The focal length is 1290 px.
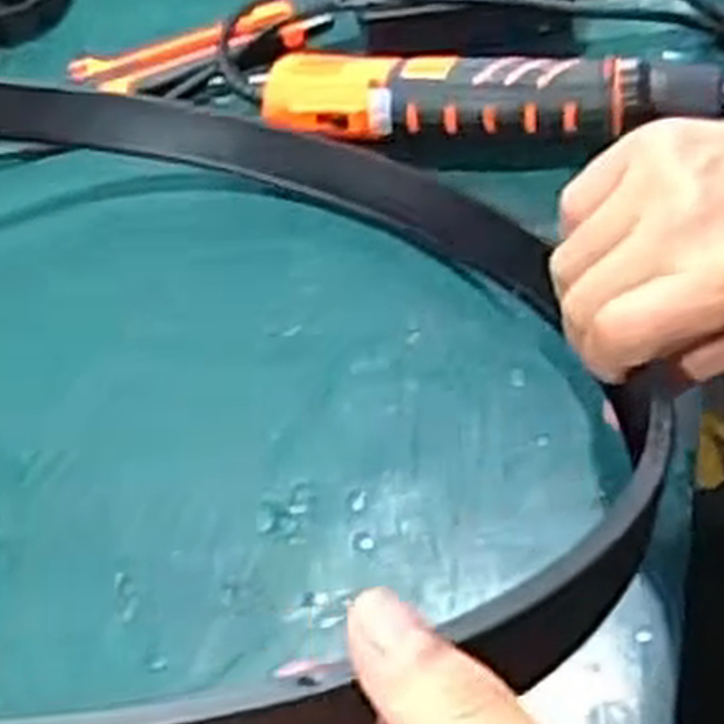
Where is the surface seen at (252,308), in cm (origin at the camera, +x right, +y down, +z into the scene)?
(-5.1, -2.5, 60.3)

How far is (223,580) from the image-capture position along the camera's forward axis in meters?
0.517

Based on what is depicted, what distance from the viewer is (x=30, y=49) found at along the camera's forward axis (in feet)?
2.372

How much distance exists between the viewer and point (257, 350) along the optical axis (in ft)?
1.927

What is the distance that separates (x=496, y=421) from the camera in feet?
1.741

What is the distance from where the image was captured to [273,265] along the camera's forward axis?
2.009 ft

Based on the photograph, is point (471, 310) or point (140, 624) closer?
point (140, 624)

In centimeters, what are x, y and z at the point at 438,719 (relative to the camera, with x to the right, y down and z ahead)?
(1.5, 6.9, 25.5)

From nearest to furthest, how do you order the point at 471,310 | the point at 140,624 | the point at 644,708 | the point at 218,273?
1. the point at 644,708
2. the point at 140,624
3. the point at 471,310
4. the point at 218,273

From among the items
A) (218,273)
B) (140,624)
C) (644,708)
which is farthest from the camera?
(218,273)

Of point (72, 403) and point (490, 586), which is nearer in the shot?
point (490, 586)

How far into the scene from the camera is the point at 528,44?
65.9 cm

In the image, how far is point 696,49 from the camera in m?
0.639

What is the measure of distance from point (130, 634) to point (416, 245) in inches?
8.17

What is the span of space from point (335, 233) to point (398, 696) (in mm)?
374

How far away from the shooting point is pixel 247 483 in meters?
0.543

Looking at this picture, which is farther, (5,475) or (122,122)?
(122,122)

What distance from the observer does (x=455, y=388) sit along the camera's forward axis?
1.788 ft

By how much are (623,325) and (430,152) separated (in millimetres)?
221

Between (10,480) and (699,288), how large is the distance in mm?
312

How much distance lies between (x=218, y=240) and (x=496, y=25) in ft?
0.590

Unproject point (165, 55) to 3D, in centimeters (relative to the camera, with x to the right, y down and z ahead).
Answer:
(-10.4, -16.3, 68.1)

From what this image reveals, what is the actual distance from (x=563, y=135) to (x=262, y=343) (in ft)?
0.563
